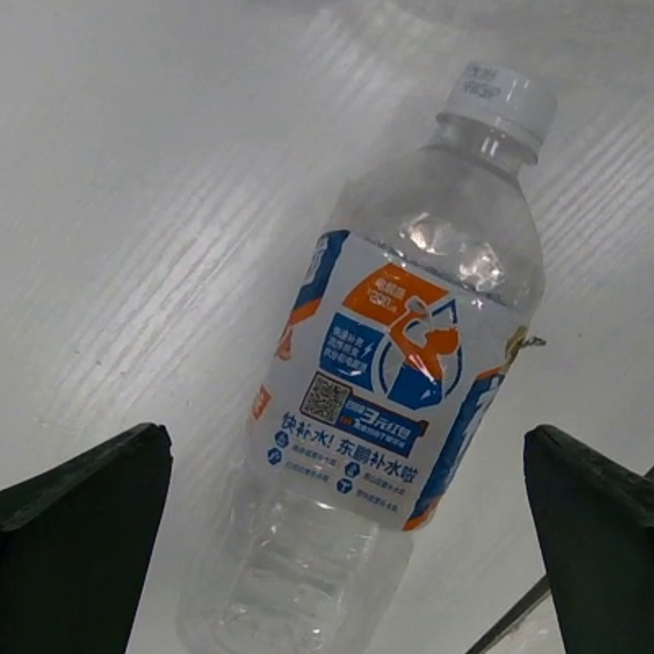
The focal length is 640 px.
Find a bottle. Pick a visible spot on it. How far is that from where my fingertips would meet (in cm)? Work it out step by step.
Where the fingertips would meet: at (347, 430), depth ~ 14.9 cm
Bottle: at (421, 293), depth ~ 16.5 cm
Ahead = object depth - fingertip depth = 16.5 - 14.9 = 1.6 cm
Right of the fingertips ~ 1.8 cm
Down from the fingertips ~ -3.4 cm
Straight-line distance = sqrt(ahead**2 + right**2 + down**2) = sqrt(1.6**2 + 1.8**2 + (-3.4)**2) = 4.2 cm
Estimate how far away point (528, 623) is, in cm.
26.5
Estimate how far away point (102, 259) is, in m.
0.225
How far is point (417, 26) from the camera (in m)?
0.213
